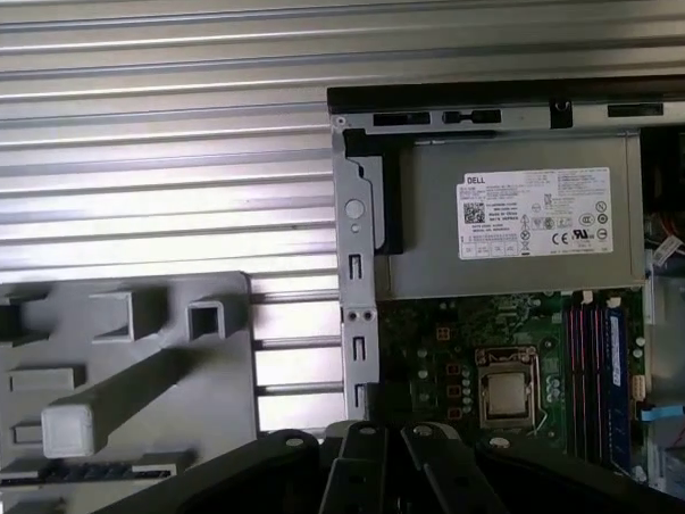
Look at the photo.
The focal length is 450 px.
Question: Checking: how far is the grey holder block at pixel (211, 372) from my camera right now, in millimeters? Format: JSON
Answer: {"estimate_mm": 377}

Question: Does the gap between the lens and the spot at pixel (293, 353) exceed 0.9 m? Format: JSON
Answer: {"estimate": false}

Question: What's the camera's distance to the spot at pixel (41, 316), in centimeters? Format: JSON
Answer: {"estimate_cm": 37.7}

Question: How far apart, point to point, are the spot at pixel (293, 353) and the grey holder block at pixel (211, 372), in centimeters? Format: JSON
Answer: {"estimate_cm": 7.0}

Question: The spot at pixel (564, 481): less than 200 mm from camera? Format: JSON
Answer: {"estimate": true}

